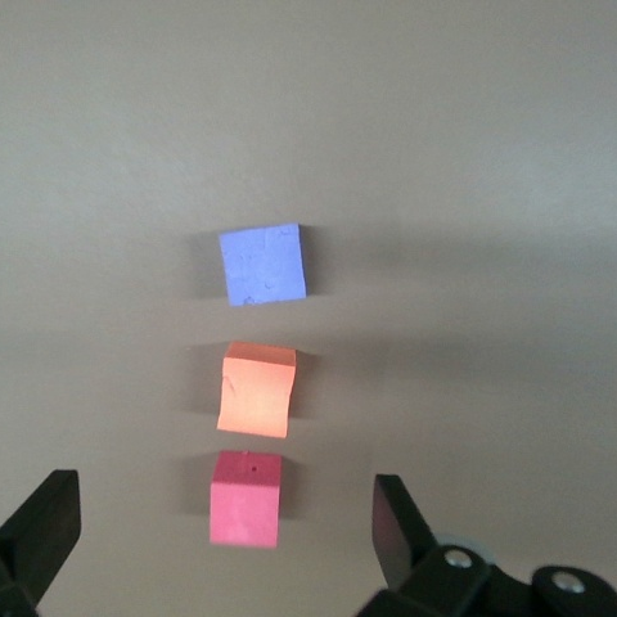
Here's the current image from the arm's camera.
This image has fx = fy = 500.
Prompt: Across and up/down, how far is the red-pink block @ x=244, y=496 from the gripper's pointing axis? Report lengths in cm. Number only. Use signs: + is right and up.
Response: [-0.2, -11.9]

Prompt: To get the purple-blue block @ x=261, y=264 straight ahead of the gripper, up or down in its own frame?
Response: up

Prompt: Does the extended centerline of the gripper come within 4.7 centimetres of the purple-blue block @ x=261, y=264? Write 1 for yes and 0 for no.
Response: 0

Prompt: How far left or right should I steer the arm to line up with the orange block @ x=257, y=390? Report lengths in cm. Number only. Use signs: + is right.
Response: 0.9

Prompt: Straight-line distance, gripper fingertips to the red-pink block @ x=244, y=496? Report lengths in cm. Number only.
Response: 28.4

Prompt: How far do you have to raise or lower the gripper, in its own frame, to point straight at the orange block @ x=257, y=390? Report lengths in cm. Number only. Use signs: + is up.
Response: -2.2

